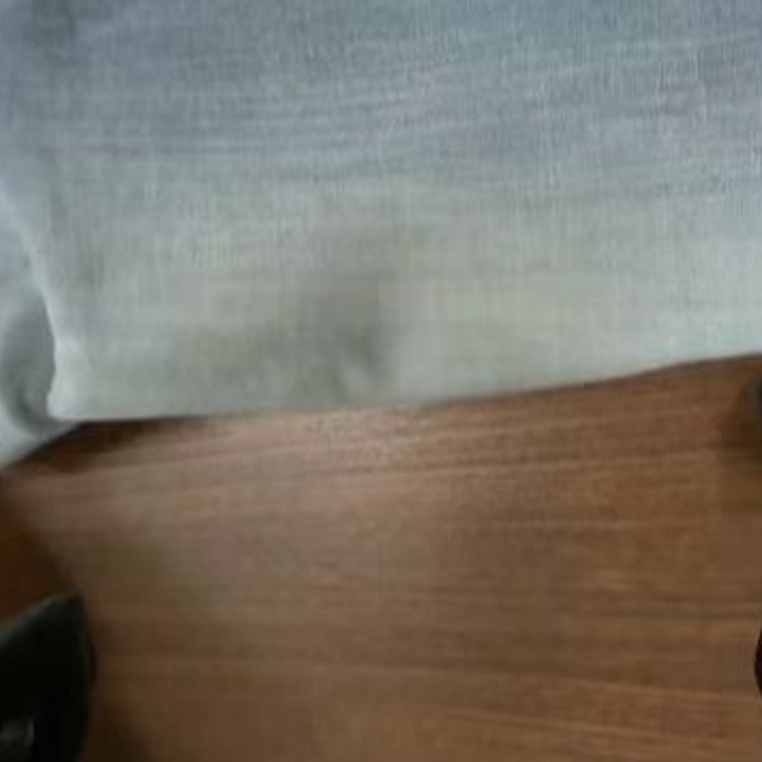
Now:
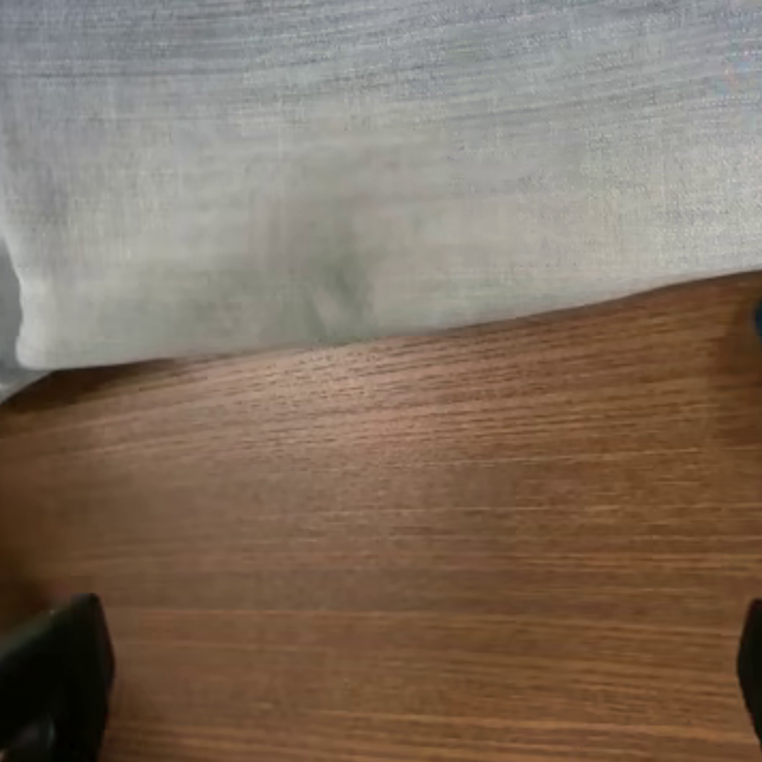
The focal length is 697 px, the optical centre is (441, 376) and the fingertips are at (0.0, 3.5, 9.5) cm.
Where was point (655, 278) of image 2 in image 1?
[665, 358]
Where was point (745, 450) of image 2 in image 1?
[751, 522]
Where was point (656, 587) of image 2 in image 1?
[665, 653]
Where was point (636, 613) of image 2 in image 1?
[645, 678]
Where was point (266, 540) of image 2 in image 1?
[279, 593]
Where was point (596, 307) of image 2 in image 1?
[608, 381]
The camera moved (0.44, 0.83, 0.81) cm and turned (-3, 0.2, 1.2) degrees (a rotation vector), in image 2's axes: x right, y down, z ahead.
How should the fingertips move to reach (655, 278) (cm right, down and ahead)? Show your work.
Match in image 1: (665, 358)
Lens distortion: small
With the camera's turn undone = (665, 358) rotated by (3, -0.2, -1.2) degrees = (662, 317)
Shift in y = 317 − 278 = 39 px
Pixels from centre = 317 − 376 = -59 px
Depth = (focal length × move down − pixels from centre × move ahead) / shift = (697 × 0.83 − (-59) × 0.81) / 39 = (578.51 − (-47.79)) / 39 = 626.3 / 39 = 16.1 cm
Right of the camera = (x − centre x) × depth / focal length = (655 − 441) × 16.1 / 697 = 4.9 cm
Down from the camera = (y − centre y) × depth / focal length = (278 − 376) × 16.1 / 697 = -2.3 cm
Offset = (right, down, depth) − fingertips = (4.9, -2.3, 16.1) − (0.0, 3.5, 9.5) = (4.9, -5.8, 6.6) cm
If I closed now, would that point be between the fingertips? no
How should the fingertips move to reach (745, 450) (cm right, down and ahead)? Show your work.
Match in image 1: (751, 522)
Lens distortion: small
With the camera's turn undone = (751, 522) rotated by (3, -0.2, -1.2) degrees = (748, 478)
Shift in y = 478 − 450 = 28 px
Pixels from centre = 478 − 376 = 102 px
Depth = (focal length × move down − pixels from centre × move ahead) / shift = (697 × 0.83 − 102 × 0.81) / 28 = (578.51 − 82.62) / 28 = 495.89 / 28 = 17.7 cm
Right of the camera = (x − centre x) × depth / focal length = (745 − 441) × 17.7 / 697 = 7.7 cm
Down from the camera = (y − centre y) × depth / focal length = (450 − 376) × 17.7 / 697 = 1.9 cm
Offset = (right, down, depth) − fingertips = (7.7, 1.9, 17.7) − (0.0, 3.5, 9.5) = (7.7, -1.6, 8.2) cm
If I closed now, would that point be between the fingertips? no
